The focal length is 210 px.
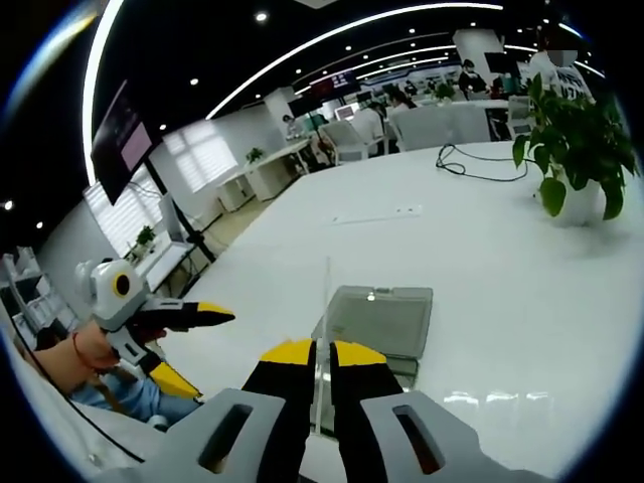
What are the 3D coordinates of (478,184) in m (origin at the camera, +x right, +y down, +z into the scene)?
(0.455, -0.181, 0.481)

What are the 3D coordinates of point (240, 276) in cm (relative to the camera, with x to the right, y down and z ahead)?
(-25.0, 9.1, 61.6)

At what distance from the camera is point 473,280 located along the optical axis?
28.8 centimetres

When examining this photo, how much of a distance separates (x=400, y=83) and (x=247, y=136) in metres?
4.954

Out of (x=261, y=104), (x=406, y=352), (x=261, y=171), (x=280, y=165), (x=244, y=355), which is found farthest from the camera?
(x=261, y=104)

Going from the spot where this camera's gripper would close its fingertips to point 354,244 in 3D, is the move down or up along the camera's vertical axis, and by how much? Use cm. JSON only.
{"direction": "up", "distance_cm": 6.8}

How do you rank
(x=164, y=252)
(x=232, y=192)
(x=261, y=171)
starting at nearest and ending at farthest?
1. (x=164, y=252)
2. (x=261, y=171)
3. (x=232, y=192)

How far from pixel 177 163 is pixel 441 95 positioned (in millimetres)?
5399

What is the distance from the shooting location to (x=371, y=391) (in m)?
0.061

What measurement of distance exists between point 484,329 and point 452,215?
298 mm

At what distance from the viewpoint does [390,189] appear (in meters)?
0.663

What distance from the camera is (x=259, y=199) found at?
4078 mm

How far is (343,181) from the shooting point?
0.909m

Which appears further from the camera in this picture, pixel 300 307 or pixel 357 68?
pixel 357 68

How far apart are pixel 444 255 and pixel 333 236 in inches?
11.72

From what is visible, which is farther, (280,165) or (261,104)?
(261,104)

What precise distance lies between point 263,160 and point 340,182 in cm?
346.7

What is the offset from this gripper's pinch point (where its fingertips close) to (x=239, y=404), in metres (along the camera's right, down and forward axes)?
(-0.029, -0.014, -0.077)

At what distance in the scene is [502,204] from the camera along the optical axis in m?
0.377

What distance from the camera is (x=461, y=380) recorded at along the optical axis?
0.604 ft

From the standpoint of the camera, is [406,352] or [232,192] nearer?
[406,352]

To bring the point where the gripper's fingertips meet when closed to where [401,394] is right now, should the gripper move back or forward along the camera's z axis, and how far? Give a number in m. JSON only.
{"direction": "back", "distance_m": 0.070}

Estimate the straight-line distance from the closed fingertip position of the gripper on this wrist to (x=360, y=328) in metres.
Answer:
0.184

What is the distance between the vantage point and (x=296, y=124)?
154.80 inches

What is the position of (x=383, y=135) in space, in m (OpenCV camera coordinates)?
(0.631, -1.145, 1.918)

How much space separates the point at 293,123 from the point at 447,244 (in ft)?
14.757

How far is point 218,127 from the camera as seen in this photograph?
466.6 centimetres
